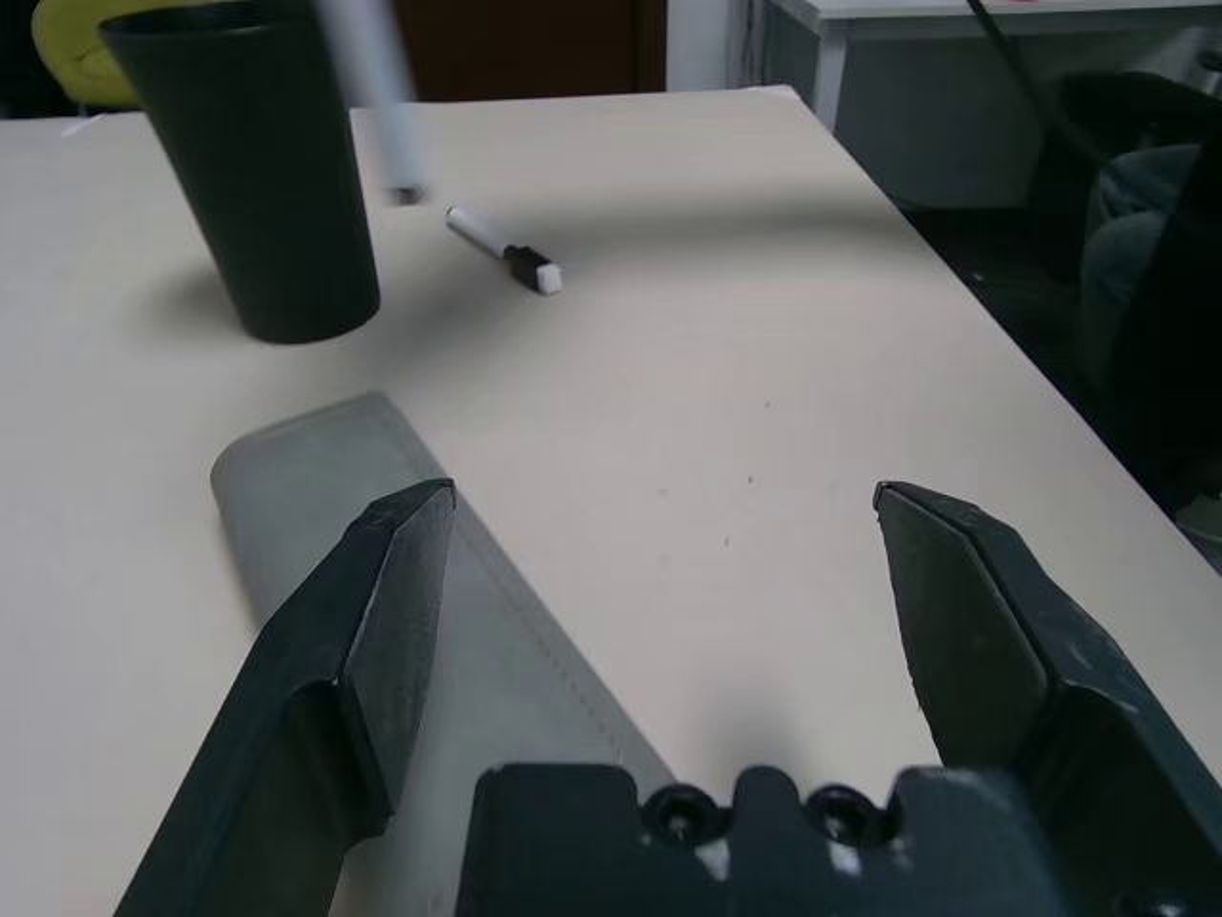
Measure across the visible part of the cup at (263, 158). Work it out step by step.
True size ≈ 6.6 cm
Endpoints: (186, 196), (347, 118)
Apparent size = sqrt((347 - 186)^2 + (196 - 118)^2) = 179 px
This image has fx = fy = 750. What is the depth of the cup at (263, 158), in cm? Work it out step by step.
Distance = focal length * true size / apparent size = 750 * 6.6 / 179 = 27.7 cm
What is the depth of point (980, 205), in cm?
200.8
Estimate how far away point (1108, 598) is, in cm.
19.1
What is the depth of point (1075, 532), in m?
0.210
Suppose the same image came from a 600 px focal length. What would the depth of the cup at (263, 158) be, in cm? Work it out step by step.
Distance = focal length * true size / apparent size = 600 * 6.6 / 179 = 22.1 cm
